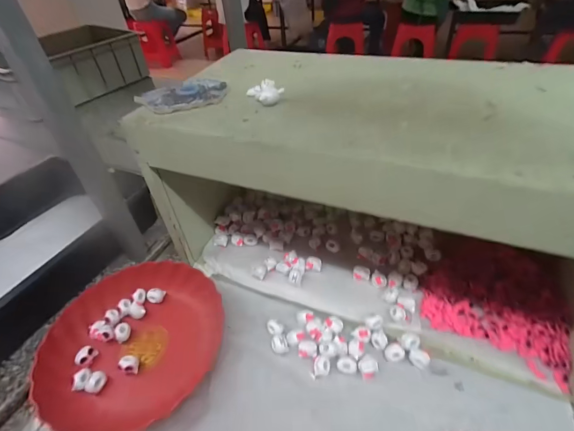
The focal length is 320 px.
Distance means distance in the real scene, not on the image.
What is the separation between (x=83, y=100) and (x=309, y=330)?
127.8 cm

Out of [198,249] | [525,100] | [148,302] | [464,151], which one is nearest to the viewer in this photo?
[464,151]

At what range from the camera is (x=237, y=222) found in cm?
60.3

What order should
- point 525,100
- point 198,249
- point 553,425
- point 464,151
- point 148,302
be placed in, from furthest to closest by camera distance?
point 198,249 → point 148,302 → point 553,425 → point 525,100 → point 464,151

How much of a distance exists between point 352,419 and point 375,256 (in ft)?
0.792

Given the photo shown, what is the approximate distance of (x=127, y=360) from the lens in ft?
1.435

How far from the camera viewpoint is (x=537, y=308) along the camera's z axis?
1.437ft

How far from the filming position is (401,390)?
1.309 ft

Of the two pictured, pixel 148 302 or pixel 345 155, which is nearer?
pixel 345 155

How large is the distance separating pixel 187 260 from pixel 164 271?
1.68 inches

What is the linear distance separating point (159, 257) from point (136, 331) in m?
0.161

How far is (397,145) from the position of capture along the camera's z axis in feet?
0.986

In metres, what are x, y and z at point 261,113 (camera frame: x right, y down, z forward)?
(-0.030, -0.117, 0.368)

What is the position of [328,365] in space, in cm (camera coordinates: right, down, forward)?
(5.5, 19.7, 42.3)

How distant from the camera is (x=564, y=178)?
0.800ft

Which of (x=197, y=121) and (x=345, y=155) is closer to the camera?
(x=345, y=155)

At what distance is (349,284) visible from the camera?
1.674ft

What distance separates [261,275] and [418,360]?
0.833 ft

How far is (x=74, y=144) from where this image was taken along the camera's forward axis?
1.290 metres

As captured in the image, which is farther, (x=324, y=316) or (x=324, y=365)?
(x=324, y=316)

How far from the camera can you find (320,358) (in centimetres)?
42.4

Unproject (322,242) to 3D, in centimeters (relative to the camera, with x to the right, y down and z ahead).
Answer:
(6.4, 4.8, 57.2)

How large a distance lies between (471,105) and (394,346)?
1.019ft
